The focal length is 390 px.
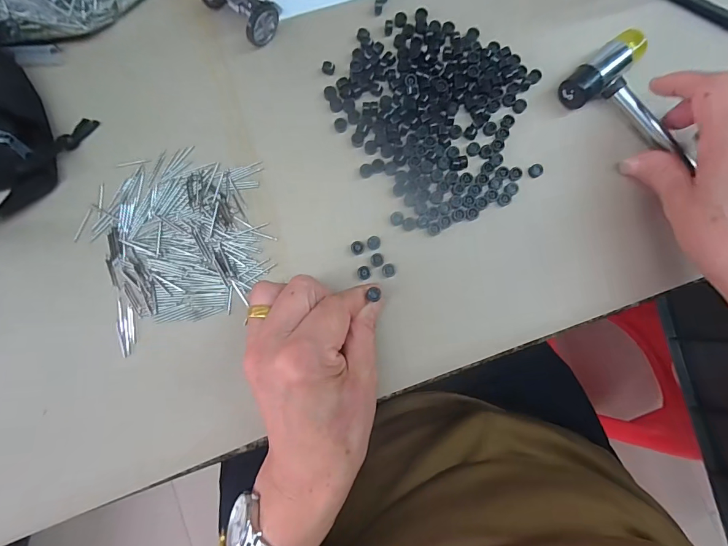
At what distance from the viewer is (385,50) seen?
10.94 inches

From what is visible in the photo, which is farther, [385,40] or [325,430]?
[385,40]

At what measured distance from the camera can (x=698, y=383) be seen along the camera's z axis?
0.48 metres

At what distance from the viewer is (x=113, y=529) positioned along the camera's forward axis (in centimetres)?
132.1

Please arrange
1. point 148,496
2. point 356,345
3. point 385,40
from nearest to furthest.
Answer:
point 356,345 < point 385,40 < point 148,496

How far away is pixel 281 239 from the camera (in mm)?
262

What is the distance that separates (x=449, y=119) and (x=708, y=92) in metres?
0.15

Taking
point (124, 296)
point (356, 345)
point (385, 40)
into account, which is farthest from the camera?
point (385, 40)

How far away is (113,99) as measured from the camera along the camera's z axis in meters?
0.27

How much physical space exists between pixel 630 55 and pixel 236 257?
0.30m

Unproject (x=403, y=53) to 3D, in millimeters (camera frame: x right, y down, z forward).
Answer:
(29, -159, 279)

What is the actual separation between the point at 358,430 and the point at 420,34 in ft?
0.90

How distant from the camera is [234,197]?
0.868 ft

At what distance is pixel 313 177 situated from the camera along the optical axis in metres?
0.27

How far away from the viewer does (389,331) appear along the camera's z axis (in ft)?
0.87

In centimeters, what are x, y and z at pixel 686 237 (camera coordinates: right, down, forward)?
(19.6, -2.1, 23.5)

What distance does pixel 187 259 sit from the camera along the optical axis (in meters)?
0.26

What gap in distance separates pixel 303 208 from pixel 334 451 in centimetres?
15.2

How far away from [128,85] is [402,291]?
24.4 cm

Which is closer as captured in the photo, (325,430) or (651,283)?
(325,430)

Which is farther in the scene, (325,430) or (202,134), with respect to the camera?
(202,134)

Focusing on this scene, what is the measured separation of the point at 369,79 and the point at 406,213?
0.323 ft

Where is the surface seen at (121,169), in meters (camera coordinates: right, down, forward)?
(-0.165, -0.071, 0.264)
